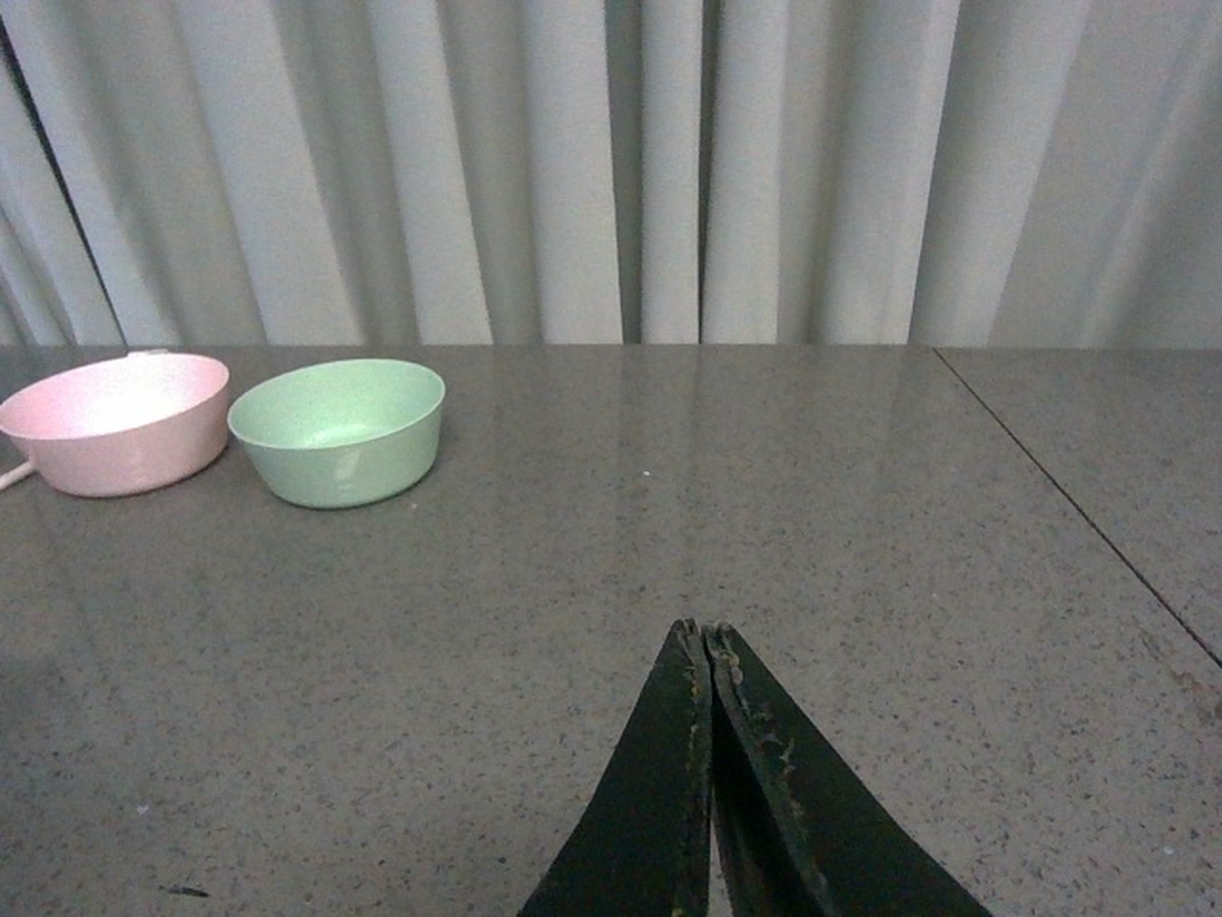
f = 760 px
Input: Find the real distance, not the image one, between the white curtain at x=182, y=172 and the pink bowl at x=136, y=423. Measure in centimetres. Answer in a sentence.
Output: distance from the white curtain at x=182, y=172 to the pink bowl at x=136, y=423 is roughly 22.5 cm
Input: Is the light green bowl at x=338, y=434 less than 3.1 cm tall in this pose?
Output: no
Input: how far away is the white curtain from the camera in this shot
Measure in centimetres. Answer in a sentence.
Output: The z-distance from the camera to the white curtain is 58.6 cm.
